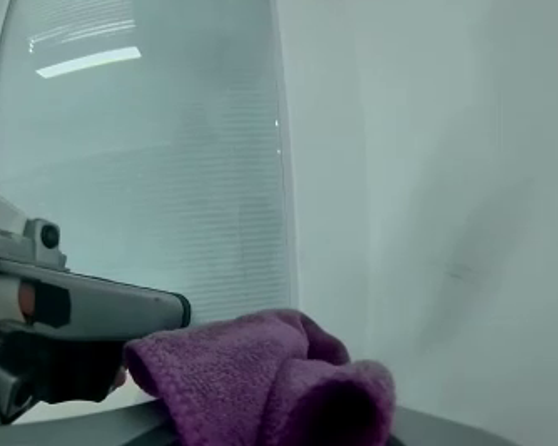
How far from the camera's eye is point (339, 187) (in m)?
0.862

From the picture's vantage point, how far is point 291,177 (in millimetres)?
854

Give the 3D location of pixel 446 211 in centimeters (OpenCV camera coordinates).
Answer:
(40.3, -3.8, 55.0)

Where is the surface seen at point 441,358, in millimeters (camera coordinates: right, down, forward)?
(426, 335, 526)

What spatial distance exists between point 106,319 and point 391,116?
0.847 m

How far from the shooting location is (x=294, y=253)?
33.29 inches

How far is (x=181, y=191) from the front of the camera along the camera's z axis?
0.819 meters

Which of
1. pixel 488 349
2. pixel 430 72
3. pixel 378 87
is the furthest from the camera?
pixel 378 87

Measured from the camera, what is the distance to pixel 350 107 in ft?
2.867

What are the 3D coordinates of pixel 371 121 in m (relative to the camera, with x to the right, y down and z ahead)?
(0.315, -0.355, 0.829)

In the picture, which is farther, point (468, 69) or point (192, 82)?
point (192, 82)

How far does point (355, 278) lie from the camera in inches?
33.92

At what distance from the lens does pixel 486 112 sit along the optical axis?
0.423 meters

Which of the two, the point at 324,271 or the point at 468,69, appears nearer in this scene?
the point at 468,69

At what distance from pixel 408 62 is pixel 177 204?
2.705 ft

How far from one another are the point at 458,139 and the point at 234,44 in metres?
0.800

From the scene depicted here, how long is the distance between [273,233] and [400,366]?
2.013ft

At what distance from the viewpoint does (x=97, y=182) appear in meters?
0.771

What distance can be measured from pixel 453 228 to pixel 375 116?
471mm

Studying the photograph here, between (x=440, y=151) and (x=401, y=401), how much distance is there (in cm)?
76.2

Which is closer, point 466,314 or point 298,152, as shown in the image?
point 466,314

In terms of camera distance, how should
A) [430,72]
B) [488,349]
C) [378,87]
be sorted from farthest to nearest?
[378,87] > [430,72] > [488,349]

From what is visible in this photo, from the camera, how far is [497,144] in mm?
409
